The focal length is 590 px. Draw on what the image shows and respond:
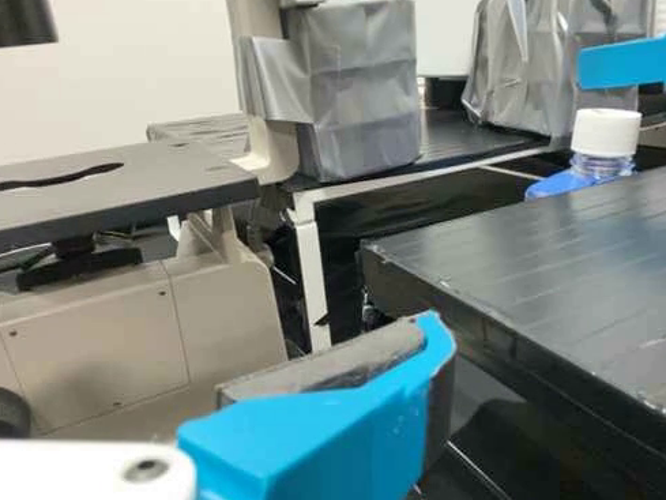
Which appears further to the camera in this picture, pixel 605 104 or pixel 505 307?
pixel 605 104

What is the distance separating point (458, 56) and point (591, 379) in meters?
0.521

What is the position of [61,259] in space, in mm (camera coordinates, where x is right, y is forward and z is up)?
(-164, 373, -6)

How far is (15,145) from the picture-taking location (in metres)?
0.972

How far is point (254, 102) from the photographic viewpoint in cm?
39.7

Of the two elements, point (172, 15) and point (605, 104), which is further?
point (172, 15)

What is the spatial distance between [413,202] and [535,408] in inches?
26.48

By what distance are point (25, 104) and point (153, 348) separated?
752 millimetres

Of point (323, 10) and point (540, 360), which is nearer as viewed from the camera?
point (540, 360)

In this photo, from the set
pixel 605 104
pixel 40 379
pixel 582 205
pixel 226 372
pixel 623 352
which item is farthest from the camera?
pixel 605 104

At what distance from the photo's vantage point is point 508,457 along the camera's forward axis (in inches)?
10.27

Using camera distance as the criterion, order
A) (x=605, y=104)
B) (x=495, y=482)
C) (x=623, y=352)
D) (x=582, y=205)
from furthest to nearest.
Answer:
1. (x=605, y=104)
2. (x=582, y=205)
3. (x=495, y=482)
4. (x=623, y=352)

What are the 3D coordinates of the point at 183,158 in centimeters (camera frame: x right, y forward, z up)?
(-9.9, 40.2, 6.1)

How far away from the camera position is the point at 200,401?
388mm

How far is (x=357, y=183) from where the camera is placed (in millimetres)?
414

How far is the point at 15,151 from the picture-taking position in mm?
975

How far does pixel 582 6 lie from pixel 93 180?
0.359 metres

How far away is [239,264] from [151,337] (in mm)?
67

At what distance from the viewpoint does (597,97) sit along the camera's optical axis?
458 mm

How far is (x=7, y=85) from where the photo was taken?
3.095 feet

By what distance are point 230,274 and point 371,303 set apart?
0.116 meters

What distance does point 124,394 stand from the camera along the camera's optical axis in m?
0.369

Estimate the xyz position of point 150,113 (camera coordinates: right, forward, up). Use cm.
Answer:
(-30.6, 102.5, 23.0)
